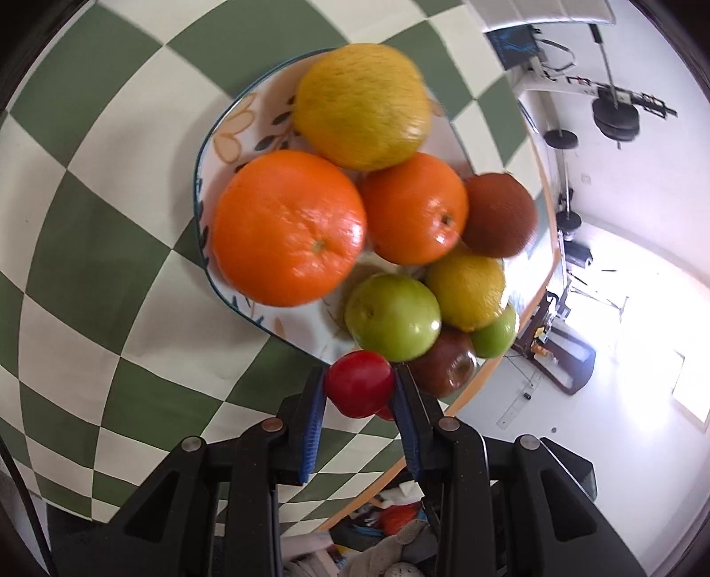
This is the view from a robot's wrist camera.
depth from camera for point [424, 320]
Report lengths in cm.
The camera is 13.8 cm from point [424, 320].
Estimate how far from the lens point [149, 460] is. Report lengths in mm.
It's 126 mm away.
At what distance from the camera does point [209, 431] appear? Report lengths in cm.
It's about 14.6 cm away.
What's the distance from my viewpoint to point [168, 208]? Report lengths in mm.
88 mm, roughly.
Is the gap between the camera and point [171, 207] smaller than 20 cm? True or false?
true
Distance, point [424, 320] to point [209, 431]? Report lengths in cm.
About 15.3 cm apart.
